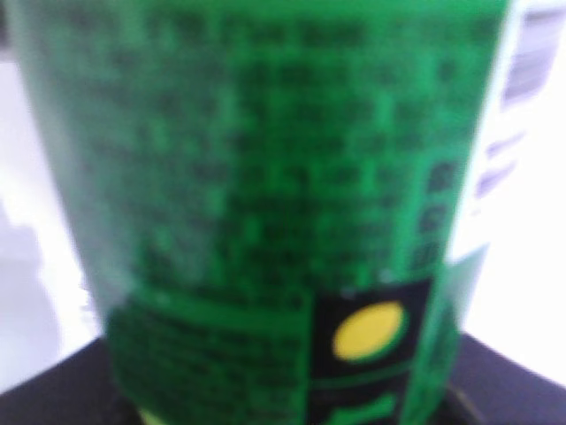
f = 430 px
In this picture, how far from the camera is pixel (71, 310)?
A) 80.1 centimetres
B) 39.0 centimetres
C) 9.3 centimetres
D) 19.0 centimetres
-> D)
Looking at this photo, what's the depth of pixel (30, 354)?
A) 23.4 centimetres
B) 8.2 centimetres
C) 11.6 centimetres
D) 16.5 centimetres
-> D)
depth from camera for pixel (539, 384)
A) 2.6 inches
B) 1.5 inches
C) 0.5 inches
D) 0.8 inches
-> A)
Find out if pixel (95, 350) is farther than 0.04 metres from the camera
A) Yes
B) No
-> A)
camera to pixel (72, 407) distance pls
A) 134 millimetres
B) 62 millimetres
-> B)
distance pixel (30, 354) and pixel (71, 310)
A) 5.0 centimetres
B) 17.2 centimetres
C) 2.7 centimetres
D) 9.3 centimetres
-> C)
